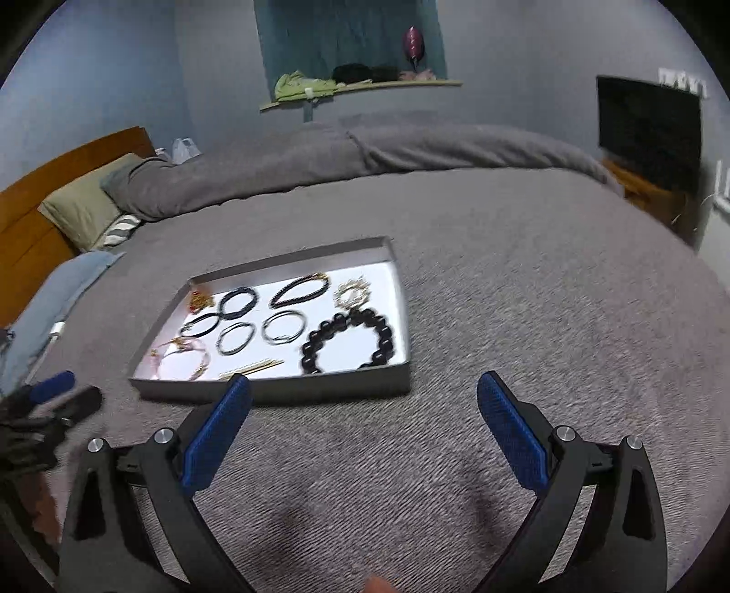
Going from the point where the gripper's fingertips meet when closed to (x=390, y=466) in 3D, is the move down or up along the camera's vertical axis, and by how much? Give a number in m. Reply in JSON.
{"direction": "down", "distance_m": 0.068}

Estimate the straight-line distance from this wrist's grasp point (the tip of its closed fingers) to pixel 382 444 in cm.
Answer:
7.1

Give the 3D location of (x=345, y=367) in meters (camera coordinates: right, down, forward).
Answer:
(-0.014, 0.057, 0.226)

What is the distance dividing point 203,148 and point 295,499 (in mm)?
2697

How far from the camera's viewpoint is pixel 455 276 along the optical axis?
299 millimetres

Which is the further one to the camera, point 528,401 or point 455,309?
point 455,309

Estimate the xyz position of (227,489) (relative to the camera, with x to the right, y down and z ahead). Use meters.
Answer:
(-0.095, 0.134, 0.146)

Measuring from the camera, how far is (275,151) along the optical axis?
81.1 cm

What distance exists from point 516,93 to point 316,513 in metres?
2.701

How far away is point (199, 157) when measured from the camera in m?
1.110

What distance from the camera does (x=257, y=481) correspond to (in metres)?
0.152

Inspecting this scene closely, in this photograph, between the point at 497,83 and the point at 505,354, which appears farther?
the point at 497,83

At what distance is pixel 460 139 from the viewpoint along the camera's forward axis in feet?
2.074

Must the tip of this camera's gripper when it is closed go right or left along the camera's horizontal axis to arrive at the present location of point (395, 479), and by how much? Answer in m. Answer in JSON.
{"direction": "right", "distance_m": 0.019}

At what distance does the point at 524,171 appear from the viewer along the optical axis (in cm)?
58.7

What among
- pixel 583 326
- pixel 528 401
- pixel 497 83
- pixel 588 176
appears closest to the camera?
pixel 528 401

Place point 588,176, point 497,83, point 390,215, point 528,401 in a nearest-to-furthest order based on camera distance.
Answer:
1. point 528,401
2. point 390,215
3. point 588,176
4. point 497,83

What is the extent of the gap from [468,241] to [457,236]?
0.021m

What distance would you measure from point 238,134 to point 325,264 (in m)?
2.300

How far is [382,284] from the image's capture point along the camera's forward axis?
0.307 meters

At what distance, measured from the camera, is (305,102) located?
178.7cm

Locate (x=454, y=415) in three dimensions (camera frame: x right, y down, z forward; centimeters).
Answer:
(6.3, 7.9, 17.3)

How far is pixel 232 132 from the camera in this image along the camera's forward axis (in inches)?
74.63

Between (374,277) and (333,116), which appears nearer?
(374,277)

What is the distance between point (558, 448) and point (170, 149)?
7.872ft

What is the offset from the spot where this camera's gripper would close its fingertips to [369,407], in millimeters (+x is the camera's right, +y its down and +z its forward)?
(4, 42, 63)

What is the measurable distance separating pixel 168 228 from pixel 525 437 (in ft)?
3.176
